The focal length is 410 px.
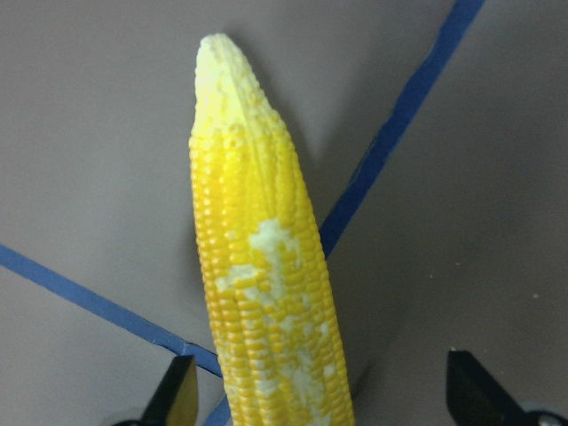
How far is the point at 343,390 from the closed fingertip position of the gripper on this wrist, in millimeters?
19

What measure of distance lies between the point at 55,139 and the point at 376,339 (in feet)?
0.570

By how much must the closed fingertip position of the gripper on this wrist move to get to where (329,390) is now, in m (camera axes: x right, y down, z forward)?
(0.004, 0.011, -0.001)

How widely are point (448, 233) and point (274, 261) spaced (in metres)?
0.088

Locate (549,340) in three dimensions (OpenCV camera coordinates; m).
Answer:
(0.126, 0.060, 0.196)

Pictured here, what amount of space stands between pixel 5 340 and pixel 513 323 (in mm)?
248

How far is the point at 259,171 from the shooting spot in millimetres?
145

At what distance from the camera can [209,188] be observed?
0.148m

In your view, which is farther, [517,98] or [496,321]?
[496,321]

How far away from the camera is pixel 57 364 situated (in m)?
0.207

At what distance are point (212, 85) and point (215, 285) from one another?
0.072 meters

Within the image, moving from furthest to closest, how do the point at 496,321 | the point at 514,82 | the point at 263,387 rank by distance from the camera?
the point at 496,321
the point at 514,82
the point at 263,387

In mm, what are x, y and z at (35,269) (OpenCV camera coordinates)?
(-120, 26, 196)

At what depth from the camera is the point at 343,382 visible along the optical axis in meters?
0.168

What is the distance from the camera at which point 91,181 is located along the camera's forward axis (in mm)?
186

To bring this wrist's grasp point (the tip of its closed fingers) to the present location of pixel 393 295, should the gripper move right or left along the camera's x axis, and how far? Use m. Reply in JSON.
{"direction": "right", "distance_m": 0.038}

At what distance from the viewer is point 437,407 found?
0.672 ft

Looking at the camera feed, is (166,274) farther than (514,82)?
Yes

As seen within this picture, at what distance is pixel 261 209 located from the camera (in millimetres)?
145

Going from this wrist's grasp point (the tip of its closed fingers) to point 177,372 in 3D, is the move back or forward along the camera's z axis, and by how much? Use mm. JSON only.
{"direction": "back", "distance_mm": 29}

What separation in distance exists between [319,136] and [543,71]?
0.096 m

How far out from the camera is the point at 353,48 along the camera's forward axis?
6.70 inches

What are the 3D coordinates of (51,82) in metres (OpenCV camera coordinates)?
(-0.101, -0.057, 0.176)

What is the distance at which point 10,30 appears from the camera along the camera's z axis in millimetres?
171

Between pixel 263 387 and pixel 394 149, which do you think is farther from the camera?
pixel 394 149

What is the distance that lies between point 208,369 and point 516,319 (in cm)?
15.1

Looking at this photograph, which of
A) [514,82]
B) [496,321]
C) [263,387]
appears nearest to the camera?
[263,387]
